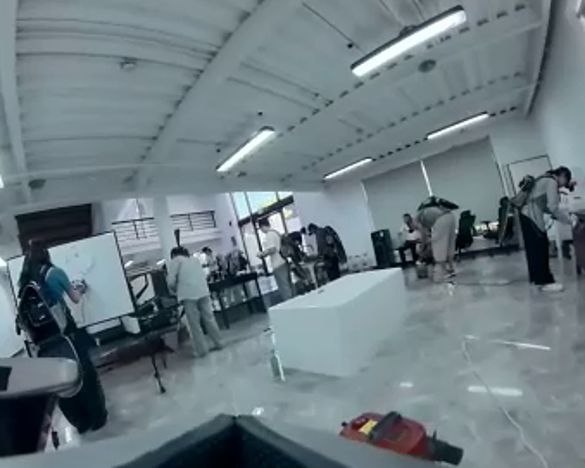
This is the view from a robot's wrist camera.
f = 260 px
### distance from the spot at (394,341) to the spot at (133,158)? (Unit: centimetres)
Around 393.3 cm, point to point.

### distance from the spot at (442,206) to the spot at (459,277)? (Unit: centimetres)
Around 120.6 cm, point to point.

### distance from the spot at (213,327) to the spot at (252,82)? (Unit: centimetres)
Around 298.4 cm, point to point.

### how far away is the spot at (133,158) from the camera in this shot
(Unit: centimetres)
Its depth is about 325.1 cm.

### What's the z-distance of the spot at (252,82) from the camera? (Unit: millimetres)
2751 mm from the camera.

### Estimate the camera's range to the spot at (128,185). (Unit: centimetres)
Maybe 366.4 cm.

